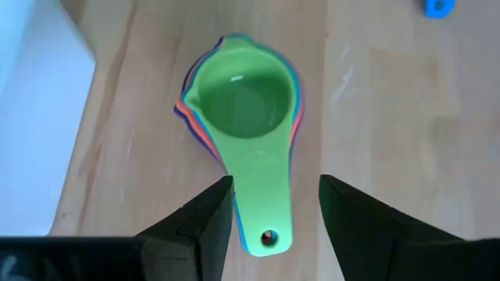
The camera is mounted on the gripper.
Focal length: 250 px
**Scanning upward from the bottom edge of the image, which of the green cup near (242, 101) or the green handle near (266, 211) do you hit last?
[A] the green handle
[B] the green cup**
B

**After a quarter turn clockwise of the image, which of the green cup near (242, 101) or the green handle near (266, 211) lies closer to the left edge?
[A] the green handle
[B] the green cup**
A

